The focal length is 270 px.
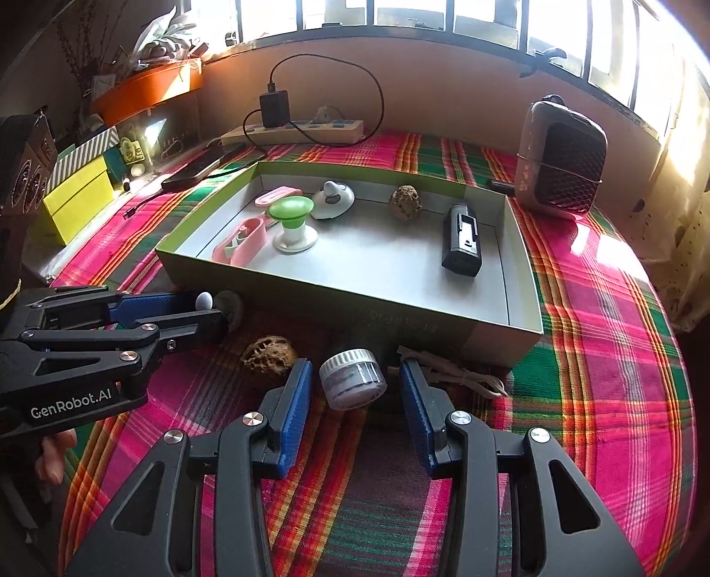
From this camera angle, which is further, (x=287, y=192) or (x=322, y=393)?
(x=287, y=192)

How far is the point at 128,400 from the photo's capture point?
6.3 cm

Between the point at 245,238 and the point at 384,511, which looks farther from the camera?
the point at 245,238

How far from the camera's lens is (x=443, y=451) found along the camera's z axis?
6.8 cm

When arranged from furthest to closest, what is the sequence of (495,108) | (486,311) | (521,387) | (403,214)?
(495,108) → (403,214) → (486,311) → (521,387)

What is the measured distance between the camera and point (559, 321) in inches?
5.97

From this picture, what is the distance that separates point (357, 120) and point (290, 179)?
0.309 m

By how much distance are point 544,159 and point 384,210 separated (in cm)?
18.2

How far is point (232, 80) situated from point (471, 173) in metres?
0.520

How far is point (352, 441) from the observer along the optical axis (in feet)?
0.372

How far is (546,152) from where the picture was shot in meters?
0.195

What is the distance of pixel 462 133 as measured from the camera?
1.357 ft

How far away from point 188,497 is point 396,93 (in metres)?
0.560

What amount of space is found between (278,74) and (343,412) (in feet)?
1.920

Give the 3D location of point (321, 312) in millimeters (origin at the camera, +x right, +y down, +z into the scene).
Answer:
(-17, 8, 141)

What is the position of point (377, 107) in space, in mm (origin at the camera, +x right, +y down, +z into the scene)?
(46, -355, 420)

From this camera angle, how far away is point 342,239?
0.677ft

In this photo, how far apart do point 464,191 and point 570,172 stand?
0.141 metres

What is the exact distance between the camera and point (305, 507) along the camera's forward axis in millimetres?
92

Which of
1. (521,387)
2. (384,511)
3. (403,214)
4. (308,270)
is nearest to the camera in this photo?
(384,511)

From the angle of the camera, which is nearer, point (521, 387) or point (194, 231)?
point (521, 387)

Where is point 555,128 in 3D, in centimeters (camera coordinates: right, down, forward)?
(20.1, -16.8, 17.6)

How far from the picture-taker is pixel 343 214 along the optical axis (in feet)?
0.747
